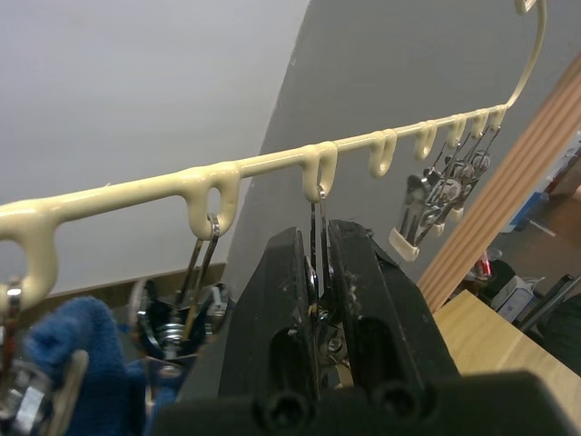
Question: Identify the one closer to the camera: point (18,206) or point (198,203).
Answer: I'd say point (18,206).

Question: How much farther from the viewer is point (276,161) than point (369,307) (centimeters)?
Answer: Something like 4.3 centimetres.

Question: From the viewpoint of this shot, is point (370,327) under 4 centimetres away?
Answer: no

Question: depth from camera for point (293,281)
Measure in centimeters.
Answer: 7.5 centimetres or so.

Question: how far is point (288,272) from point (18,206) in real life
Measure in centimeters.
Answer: approx 5.7 centimetres

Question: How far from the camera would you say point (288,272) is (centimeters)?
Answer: Roughly 7.8 centimetres.

